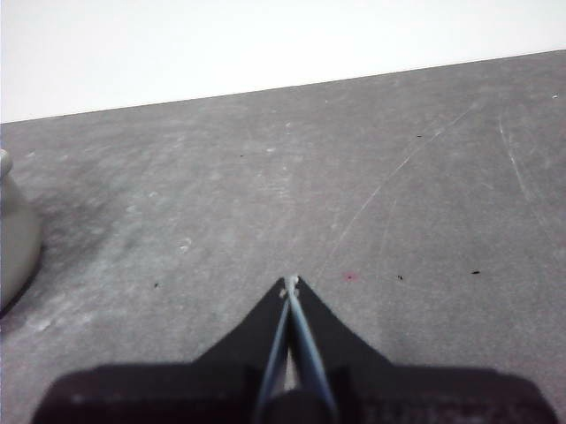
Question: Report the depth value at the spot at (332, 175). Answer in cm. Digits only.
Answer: 43.9

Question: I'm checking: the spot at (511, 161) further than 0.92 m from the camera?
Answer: nope

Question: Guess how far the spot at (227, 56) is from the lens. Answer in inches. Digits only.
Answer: 29.1

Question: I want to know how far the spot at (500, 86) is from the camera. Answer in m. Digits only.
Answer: 0.582

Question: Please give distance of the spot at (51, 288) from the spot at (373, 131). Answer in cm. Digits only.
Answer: 39.8

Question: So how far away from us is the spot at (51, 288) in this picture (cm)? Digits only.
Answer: 34.8

